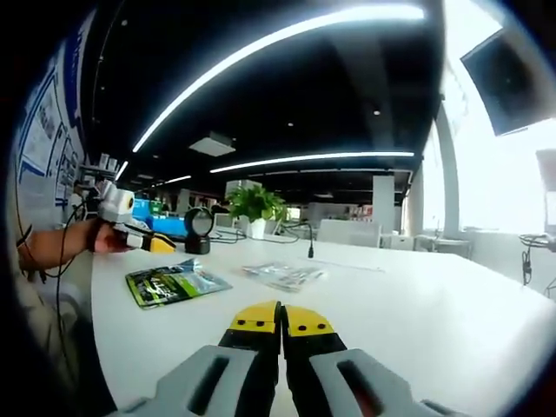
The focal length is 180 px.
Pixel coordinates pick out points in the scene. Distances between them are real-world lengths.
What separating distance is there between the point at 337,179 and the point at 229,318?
518.9 centimetres

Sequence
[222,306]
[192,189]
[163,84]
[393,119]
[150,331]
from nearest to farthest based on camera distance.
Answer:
1. [150,331]
2. [222,306]
3. [163,84]
4. [393,119]
5. [192,189]

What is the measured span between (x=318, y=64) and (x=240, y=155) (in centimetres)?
343.0

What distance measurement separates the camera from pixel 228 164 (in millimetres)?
4867

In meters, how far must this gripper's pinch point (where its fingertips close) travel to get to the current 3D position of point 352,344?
0.095

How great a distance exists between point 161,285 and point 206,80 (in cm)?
259.6

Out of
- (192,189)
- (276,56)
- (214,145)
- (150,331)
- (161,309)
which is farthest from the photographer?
(192,189)

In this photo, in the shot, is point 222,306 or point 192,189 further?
point 192,189

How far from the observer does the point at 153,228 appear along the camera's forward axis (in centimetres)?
63.9

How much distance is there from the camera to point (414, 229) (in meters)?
3.846

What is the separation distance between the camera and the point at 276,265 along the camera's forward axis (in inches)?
16.84

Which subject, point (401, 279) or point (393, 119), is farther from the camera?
point (393, 119)

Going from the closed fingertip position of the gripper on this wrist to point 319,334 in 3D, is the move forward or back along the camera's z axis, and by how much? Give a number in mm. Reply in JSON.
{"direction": "back", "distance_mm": 54}

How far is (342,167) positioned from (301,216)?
69.93 inches

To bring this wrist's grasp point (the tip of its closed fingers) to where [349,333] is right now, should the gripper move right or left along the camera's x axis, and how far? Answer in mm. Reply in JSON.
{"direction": "right", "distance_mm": 57}

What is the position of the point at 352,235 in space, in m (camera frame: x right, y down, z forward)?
(0.426, 0.146, 1.174)

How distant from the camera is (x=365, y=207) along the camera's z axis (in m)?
4.860

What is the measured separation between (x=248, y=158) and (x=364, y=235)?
13.777 ft

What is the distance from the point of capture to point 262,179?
528.3cm

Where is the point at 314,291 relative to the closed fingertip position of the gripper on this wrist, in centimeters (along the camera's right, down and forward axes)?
(3.5, 8.1, 17.4)

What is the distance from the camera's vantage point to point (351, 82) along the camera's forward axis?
6.458 feet

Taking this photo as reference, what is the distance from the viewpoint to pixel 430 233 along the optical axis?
2518 millimetres

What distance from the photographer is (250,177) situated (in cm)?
530.0

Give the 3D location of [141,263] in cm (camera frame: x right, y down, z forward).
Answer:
(-31.2, 10.5, 28.7)

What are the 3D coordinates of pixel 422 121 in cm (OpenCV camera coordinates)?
(238.0, -164.9, 230.3)

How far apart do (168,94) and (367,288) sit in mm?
3638

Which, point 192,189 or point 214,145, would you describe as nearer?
point 214,145
